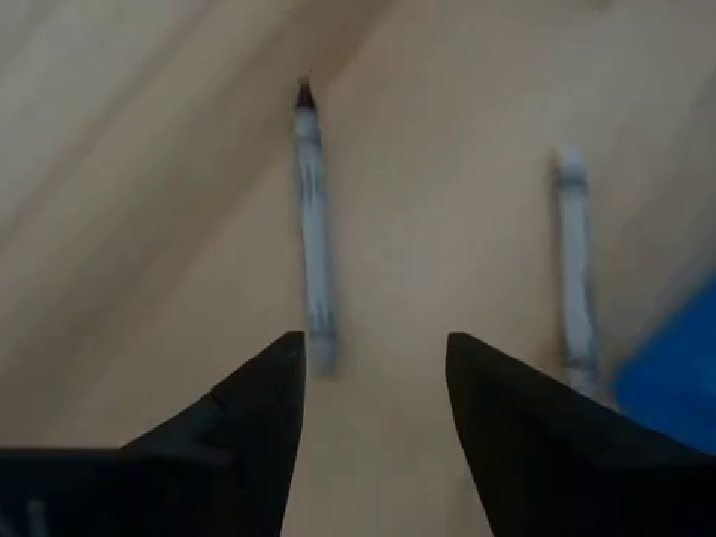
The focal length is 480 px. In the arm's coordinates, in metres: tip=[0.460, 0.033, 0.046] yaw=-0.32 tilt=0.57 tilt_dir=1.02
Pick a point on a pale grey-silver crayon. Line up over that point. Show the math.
Pale grey-silver crayon: pixel (311, 172)
Where the gripper would land: (349, 360)
Error right in the image ≈ -0.013 m
Error up in the image ≈ 0.061 m
Image right, in the arm's axes = (cos(yaw), sin(yaw)) = (cos(-0.32), sin(-0.32)) = (0.949, -0.315)
Image up, in the arm's axes = (-sin(yaw), cos(yaw)) = (0.315, 0.949)
Move = error right × image right + error up × image up = -0.013 × (0.949, -0.315) + 0.061 × (0.315, 0.949) = (0.007, 0.062) m
New position = tip + move = (0.460, 0.033) + (0.007, 0.062) = (0.467, 0.095) m
Distance to move = √(0.007² + 0.062²) = 0.062 m
Lined up before moving (within 0.02 m)? 0.062 ≥ 0.02, so no
